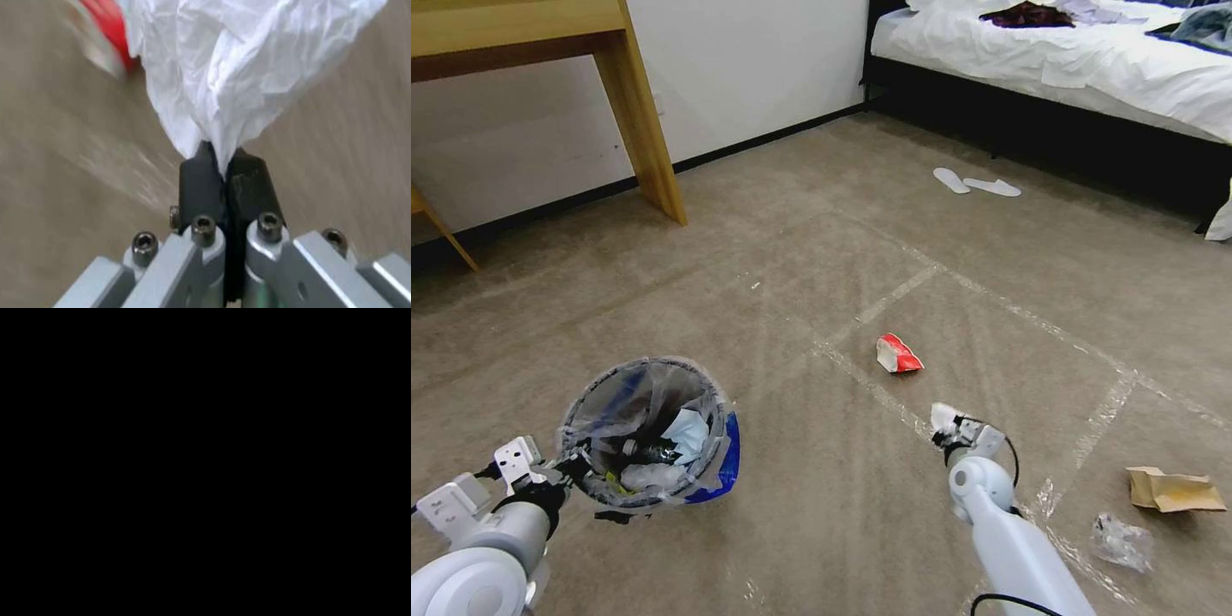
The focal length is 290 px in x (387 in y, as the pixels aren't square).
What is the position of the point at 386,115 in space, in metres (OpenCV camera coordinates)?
(0.163, -0.026, 0.274)

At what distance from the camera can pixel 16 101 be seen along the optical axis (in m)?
0.455

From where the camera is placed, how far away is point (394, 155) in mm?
261

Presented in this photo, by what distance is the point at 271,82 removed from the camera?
0.115 m

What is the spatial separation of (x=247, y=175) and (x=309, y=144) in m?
0.189

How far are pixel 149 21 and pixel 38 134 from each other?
360 millimetres

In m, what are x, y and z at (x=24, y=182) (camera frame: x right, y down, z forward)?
(-0.249, 0.029, 0.390)

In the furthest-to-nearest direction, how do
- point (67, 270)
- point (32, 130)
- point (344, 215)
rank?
point (32, 130)
point (67, 270)
point (344, 215)

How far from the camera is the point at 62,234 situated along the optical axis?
0.340 m

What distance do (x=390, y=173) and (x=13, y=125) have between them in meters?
0.488

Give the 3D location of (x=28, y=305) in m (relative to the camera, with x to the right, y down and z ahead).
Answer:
(-0.200, 0.128, 0.321)

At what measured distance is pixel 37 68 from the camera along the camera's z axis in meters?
0.465

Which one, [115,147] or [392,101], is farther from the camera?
[115,147]

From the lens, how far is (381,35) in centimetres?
30.2

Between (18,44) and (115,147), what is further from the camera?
(18,44)

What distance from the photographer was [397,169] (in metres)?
0.257

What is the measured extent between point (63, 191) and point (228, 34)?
1.044 ft

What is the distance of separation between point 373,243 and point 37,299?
340 mm

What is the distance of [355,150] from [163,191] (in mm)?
189

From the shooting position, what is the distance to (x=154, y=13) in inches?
4.86

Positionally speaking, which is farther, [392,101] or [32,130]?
[32,130]

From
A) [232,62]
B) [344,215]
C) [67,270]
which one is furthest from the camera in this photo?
[67,270]

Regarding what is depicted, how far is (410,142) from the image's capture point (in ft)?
0.856
